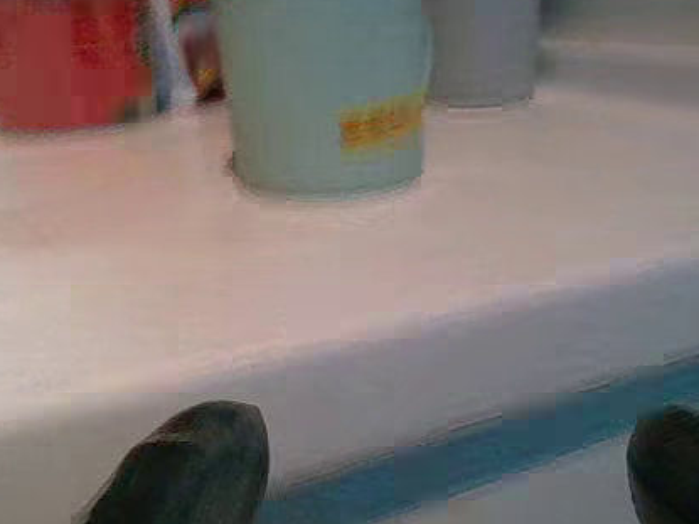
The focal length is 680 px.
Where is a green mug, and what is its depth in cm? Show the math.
Position in the image: (325, 74)
Edge pixels: (224, 79), (428, 79)
Span in the image = 428 - 224 = 204 px
True span ≈ 7.9 cm
Depth = focal length · true span / span in the image = 680 · 7.9 / 204 = 26.3 cm
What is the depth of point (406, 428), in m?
0.180
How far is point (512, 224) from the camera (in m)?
0.229
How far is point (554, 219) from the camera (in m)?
0.233
